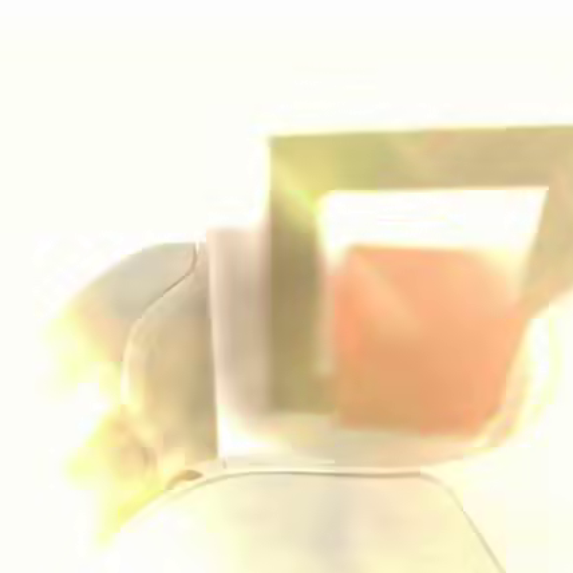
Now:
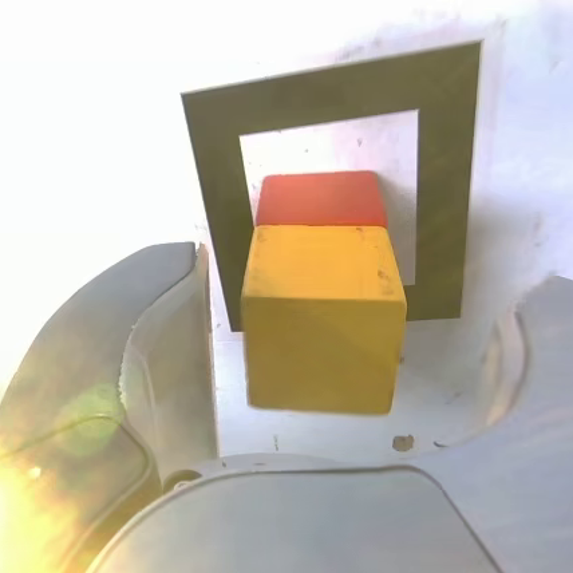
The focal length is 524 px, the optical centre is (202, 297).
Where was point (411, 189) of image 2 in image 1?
[513, 273]
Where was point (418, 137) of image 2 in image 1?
[534, 217]
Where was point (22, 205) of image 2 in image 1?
[51, 235]
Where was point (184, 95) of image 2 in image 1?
[273, 138]
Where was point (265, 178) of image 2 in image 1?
[350, 242]
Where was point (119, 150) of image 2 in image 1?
[182, 188]
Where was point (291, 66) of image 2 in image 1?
[407, 120]
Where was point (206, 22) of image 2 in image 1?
[318, 56]
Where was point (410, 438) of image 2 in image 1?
hidden
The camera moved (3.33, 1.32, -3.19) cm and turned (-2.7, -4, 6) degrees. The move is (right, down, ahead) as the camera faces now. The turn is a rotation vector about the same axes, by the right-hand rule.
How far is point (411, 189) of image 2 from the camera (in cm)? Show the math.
Match in image 1: (513, 273)
Lens distortion: small
Without the rotation = (513, 273) rotated by (2.7, 4, -6) degrees = (560, 210)
Shift in x = 560 - 411 = 149 px
Pixels from centre = 560 - 202 = 358 px
Depth = (focal length × move right - pixels from centre × move ahead) / shift = (524 × 3.33 - 358 × (-3.19)) / 149 = (1744.92 - (-1142.02)) / 149 = 2886.94 / 149 = 19.4 cm
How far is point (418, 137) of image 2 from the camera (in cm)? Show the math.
Match in image 1: (534, 217)
Lens distortion: small
Without the rotation = (534, 217) rotated by (2.7, 4, -6) degrees = (579, 149)
Shift in x = 579 - 418 = 161 px
Pixels from centre = 579 - 202 = 377 px
Depth = (focal length × move right - pixels from centre × move ahead) / shift = (524 × 3.33 - 377 × (-3.19)) / 161 = (1744.92 - (-1202.63)) / 161 = 2947.55 / 161 = 18.3 cm
